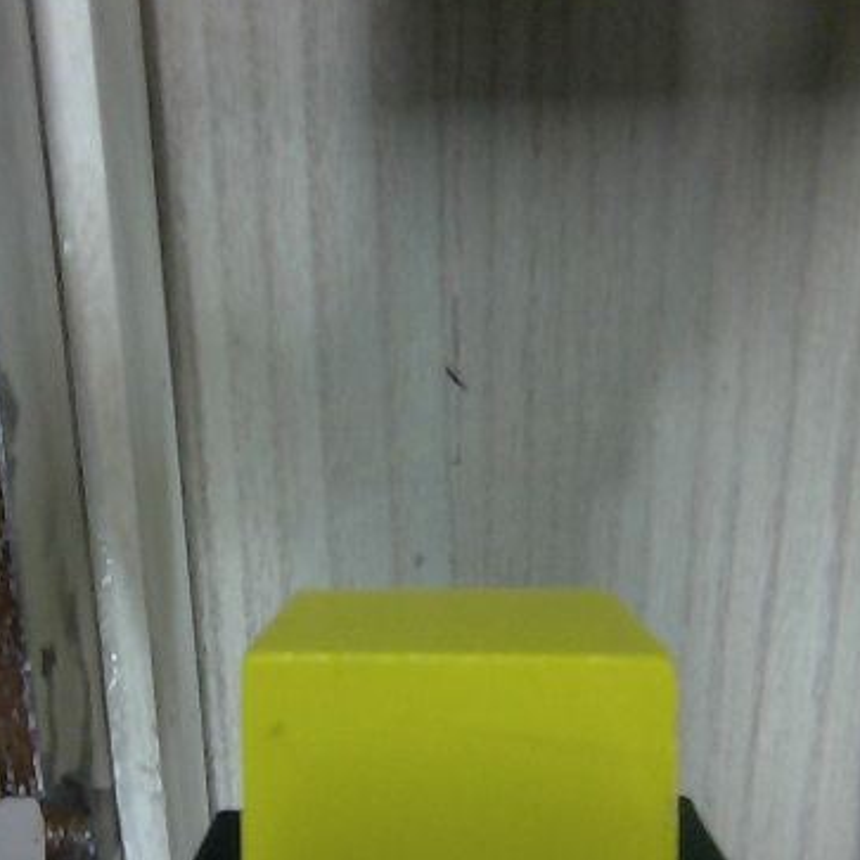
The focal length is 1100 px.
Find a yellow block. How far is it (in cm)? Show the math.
Pixel: (460, 842)
Edge pixels: (245, 810), (674, 810)
Span in pixels = 674 − 245 = 429 px
Physical span ≈ 5.1 cm
Depth = focal length × physical span ÷ span in pixels = 1100 × 5.1 ÷ 429 = 13.1 cm
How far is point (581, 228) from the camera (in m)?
0.21
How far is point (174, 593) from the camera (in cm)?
21.1
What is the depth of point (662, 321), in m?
0.21
